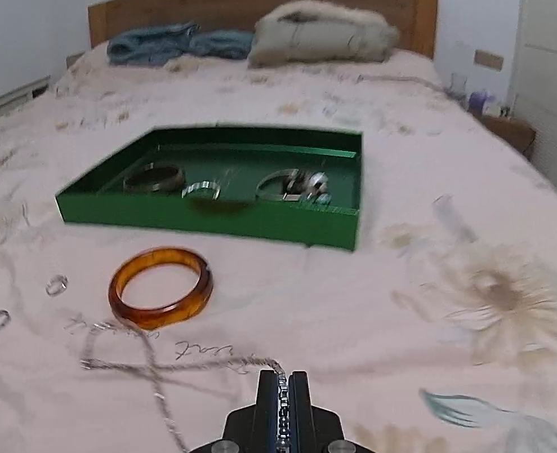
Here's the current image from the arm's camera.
The distance between the lens and the point at (480, 44) is 142.7 centimeters.
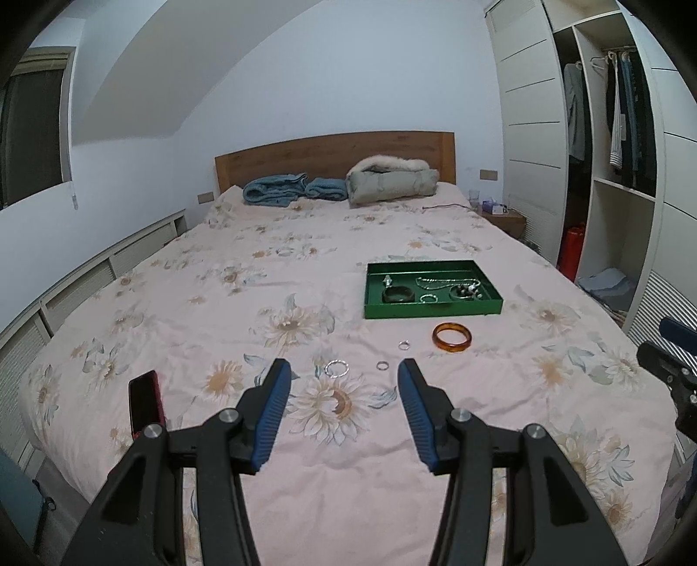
The distance between the lens and the point at (312, 266) is 80.5 centimeters.
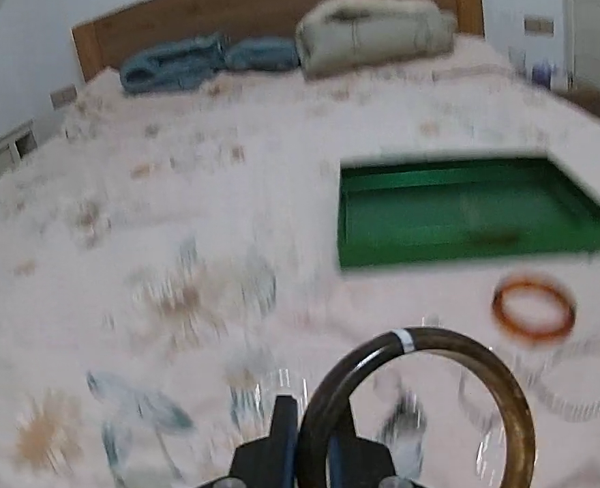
The distance between the lens and the point at (531, 474) is 10.2 centimeters.
